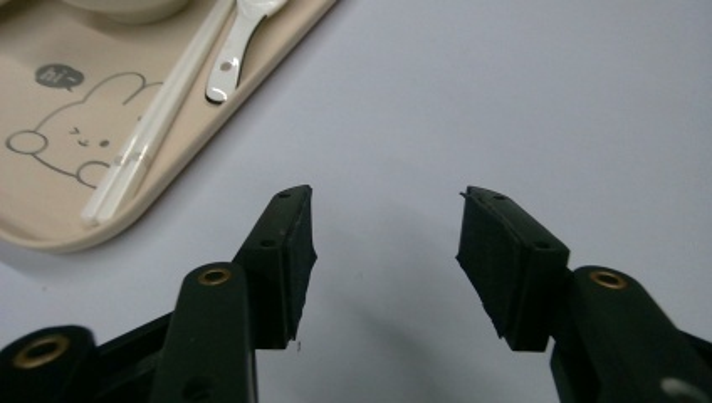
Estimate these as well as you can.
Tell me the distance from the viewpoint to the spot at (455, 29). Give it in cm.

23.9 centimetres.

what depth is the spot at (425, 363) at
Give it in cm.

13.3 centimetres.

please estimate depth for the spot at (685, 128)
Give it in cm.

19.5 centimetres.

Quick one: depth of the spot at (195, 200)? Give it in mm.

168 millimetres.

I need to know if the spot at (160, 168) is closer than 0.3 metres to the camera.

Yes.

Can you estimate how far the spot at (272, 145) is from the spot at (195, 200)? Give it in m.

0.046 metres.

